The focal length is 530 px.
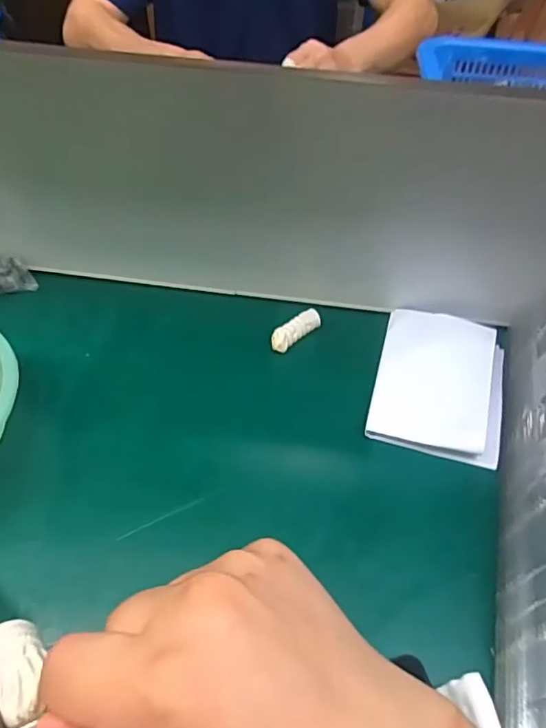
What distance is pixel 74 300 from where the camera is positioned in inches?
21.53

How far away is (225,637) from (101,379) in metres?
0.351

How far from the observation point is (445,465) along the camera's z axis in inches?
17.08

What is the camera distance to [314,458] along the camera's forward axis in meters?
0.432

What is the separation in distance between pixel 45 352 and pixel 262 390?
8.34 inches

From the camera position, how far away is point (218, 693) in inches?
5.68

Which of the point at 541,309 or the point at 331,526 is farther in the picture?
the point at 541,309

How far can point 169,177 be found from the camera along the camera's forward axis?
57.2 cm

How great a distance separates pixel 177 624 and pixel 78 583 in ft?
0.793

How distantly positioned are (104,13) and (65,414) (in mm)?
750

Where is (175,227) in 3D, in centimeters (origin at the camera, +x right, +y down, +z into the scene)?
(-10.8, -15.1, 58.5)

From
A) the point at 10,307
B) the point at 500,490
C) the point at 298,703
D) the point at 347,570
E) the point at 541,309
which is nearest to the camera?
the point at 298,703

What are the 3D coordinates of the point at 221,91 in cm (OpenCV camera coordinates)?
(-5.4, -28.5, 55.1)

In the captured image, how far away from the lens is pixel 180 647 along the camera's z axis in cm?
15.0

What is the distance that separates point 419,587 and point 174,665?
0.270 metres

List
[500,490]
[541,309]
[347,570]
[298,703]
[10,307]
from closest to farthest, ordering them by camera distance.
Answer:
[298,703] < [347,570] < [500,490] < [541,309] < [10,307]

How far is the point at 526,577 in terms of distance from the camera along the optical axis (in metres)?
0.331

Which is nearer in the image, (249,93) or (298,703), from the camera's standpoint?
(298,703)

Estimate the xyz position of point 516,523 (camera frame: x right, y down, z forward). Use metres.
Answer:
(0.171, 0.112, 0.370)

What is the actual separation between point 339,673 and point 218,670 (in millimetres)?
44

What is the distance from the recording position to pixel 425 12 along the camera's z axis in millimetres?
869

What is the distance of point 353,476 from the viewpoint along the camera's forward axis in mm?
424

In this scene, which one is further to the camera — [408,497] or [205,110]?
[205,110]
